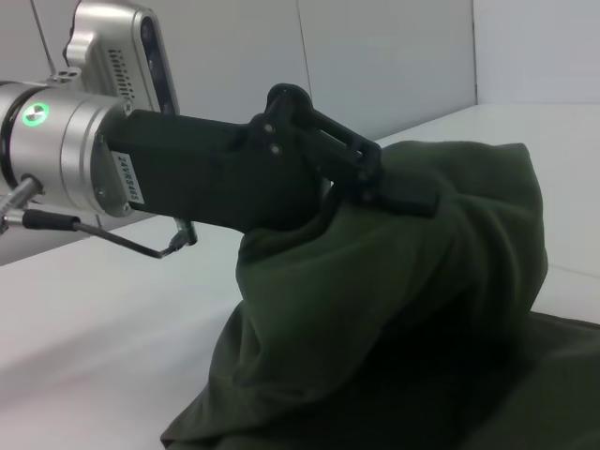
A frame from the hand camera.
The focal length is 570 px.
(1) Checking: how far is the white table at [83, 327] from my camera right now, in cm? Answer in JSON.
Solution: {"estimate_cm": 51.7}
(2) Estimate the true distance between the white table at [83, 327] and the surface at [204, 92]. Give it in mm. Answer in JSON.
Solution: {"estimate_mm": 441}
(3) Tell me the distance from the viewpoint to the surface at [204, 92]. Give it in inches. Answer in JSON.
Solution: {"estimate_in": 33.3}
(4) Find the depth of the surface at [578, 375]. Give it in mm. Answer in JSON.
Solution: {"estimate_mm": 328}
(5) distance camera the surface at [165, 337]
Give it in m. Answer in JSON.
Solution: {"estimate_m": 0.473}
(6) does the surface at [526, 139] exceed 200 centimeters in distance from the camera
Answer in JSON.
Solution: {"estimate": false}
